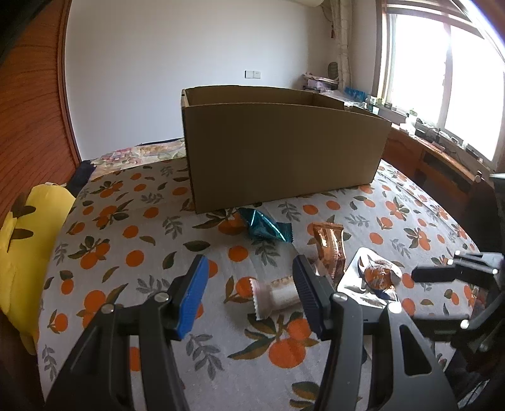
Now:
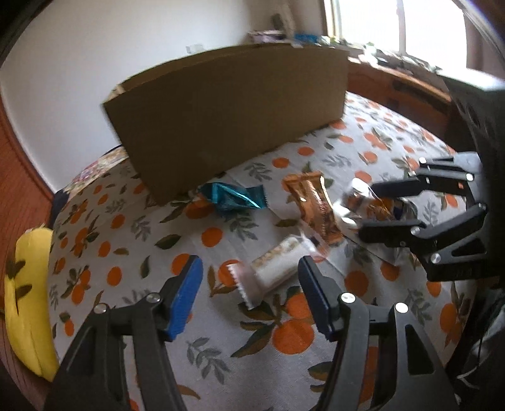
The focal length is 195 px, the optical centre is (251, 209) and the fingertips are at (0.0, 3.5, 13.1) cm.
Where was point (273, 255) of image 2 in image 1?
[289, 282]
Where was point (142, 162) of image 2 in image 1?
[196, 172]
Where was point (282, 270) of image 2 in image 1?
[292, 295]
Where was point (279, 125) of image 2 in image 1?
[316, 176]
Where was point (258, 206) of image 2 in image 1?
[284, 240]
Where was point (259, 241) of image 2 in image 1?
[277, 268]
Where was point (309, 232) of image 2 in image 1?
[322, 271]
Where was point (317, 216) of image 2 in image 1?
[332, 260]
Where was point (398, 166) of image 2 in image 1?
[408, 235]
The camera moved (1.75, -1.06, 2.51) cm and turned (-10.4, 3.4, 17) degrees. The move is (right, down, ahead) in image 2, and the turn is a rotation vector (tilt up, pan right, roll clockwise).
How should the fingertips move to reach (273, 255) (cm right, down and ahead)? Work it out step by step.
Match in image 1: (289, 282)
Lens distortion: too large to triangulate
Estimated depth ≈ 12.6 cm
Right of the camera = (x - centre x) · depth / focal length = (273 - 251) · 12.6 / 195 = 1.4 cm
Down from the camera = (y - centre y) · depth / focal length = (255 - 209) · 12.6 / 195 = 3.0 cm
Offset = (right, down, depth) - fingertips = (1.4, 3.0, 12.6) - (0.0, 3.5, 13.1) = (1.4, -0.5, -0.5) cm
Between the fingers? yes
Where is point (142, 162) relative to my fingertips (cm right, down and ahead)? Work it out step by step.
Match in image 1: (196, 172)
Lens distortion: too large to triangulate
Estimated depth ≈ 14.5 cm
Right of the camera ≈ -9.3 cm
Down from the camera ≈ -4.0 cm
Offset = (right, down, depth) - fingertips = (-9.3, -4.0, 14.5) - (0.0, 3.5, 13.1) = (-9.3, -7.5, 1.4) cm
Between the fingers? no
